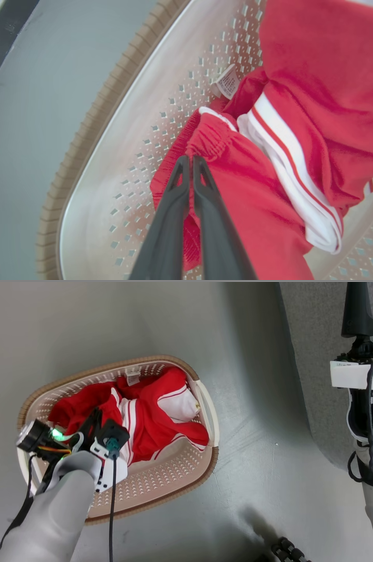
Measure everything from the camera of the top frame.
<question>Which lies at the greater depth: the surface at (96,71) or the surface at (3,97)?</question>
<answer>The surface at (3,97)</answer>
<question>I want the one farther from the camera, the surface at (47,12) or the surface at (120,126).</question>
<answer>The surface at (47,12)</answer>
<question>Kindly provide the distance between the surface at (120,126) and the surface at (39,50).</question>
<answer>15 inches</answer>
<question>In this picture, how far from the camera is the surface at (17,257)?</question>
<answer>13 inches</answer>
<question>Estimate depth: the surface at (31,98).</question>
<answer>15 inches</answer>
